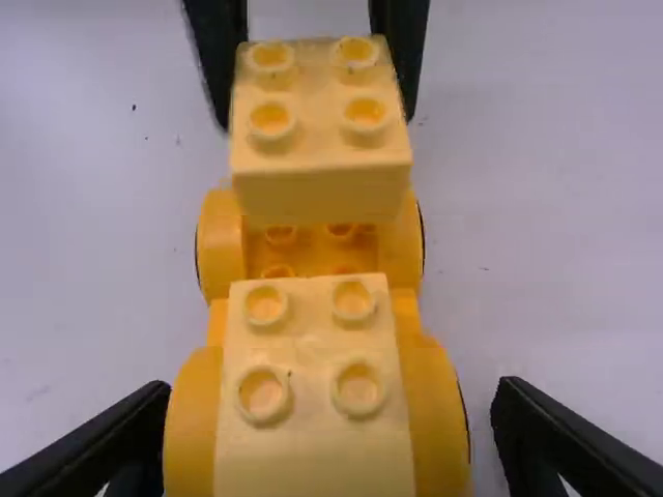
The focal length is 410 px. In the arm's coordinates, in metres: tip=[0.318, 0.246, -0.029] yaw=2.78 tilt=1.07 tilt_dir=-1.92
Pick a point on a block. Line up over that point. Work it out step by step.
Block: at (321, 154)
Spot straight below the gripper: (335, 402)
Offset right in the image ≈ -0.002 m
Offset up in the image ≈ 0.028 m
Image right, in the arm's axes = (cos(yaw), sin(yaw)) = (cos(2.78), sin(2.78)) = (-0.935, 0.354)
Image up, in the arm's axes = (-sin(yaw), cos(yaw)) = (-0.354, -0.935)
Move = offset right × image right + offset up × image up = -0.002 × (-0.935, 0.354) + 0.028 × (-0.354, -0.935) = (-0.008, -0.027) m
New position = tip + move = (0.318, 0.246) + (-0.008, -0.027) = (0.310, 0.219) m
Distance to move = √((-0.008)² + (-0.027)²) = 0.028 m
Lined up to begin with (within 0.02 m)? 0.028 ≥ 0.02, so no
